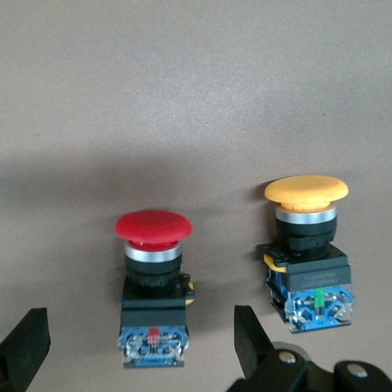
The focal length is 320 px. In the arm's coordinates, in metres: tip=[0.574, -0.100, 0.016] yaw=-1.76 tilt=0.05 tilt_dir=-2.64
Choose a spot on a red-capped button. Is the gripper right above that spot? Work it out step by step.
Red-capped button: at (152, 274)
Going straight down, the gripper lands at: (141, 312)
Offset right in the image ≈ 0.006 m
Offset up in the image ≈ 0.023 m
Image right, in the arm's axes = (cos(yaw), sin(yaw)) = (cos(-1.76), sin(-1.76)) = (-0.188, -0.982)
Image up, in the arm's axes = (-sin(yaw), cos(yaw)) = (0.982, -0.188)
Move = offset right · image right + offset up · image up = 0.006 · (-0.188, -0.982) + 0.023 · (0.982, -0.188) = (0.021, -0.010) m
New position = tip + move = (0.574, -0.100) + (0.021, -0.010) = (0.595, -0.110) m
Distance to move = √(0.021² + (-0.010)²) = 0.023 m
Lined up (within 0.02 m)? 0.023 ≥ 0.02, so no
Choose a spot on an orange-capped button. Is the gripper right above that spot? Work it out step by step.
Orange-capped button: at (307, 249)
Going straight down, the gripper lands at: (141, 312)
Offset right in the image ≈ 0.082 m
Offset up in the image ≈ 0.034 m
Image right, in the arm's axes = (cos(yaw), sin(yaw)) = (cos(-1.76), sin(-1.76)) = (-0.188, -0.982)
Image up, in the arm's axes = (-sin(yaw), cos(yaw)) = (0.982, -0.188)
Move = offset right · image right + offset up · image up = 0.082 · (-0.188, -0.982) + 0.034 · (0.982, -0.188) = (0.018, -0.087) m
New position = tip + move = (0.574, -0.100) + (0.018, -0.087) = (0.592, -0.187) m
Distance to move = √(0.018² + (-0.087)²) = 0.089 m
Lined up (within 0.02 m)? 0.089 ≥ 0.02, so no
